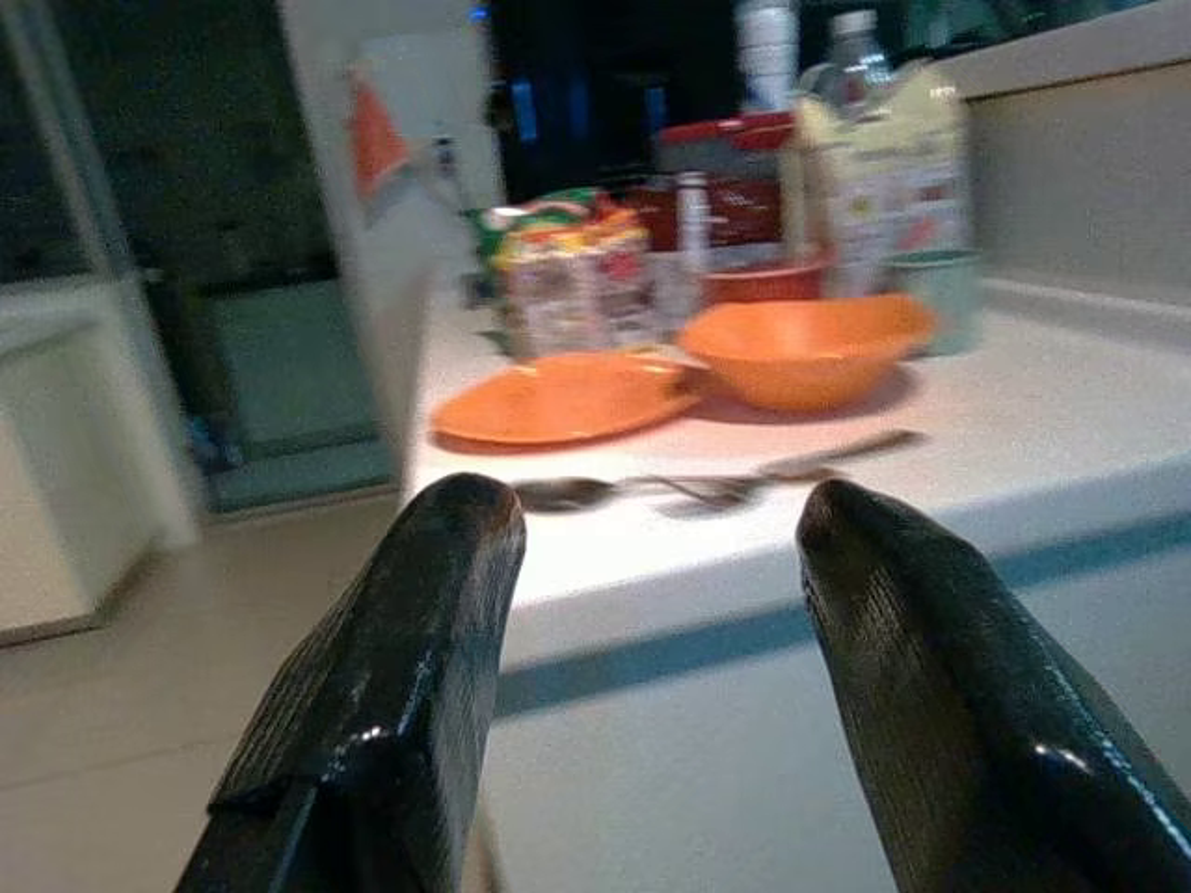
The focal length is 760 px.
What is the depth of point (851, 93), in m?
0.748
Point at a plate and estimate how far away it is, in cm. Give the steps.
Pixel: (514, 408)
Edge pixels: (432, 417), (696, 379)
Size in pixels = √((696 - 432)² + (417 - 379)²) = 267 px
True size ≈ 22.5 cm
Depth = focal length × true size / size in pixels = 760 × 22.5 / 267 = 64.0 cm
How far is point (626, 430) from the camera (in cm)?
56.1
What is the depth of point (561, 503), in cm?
44.2
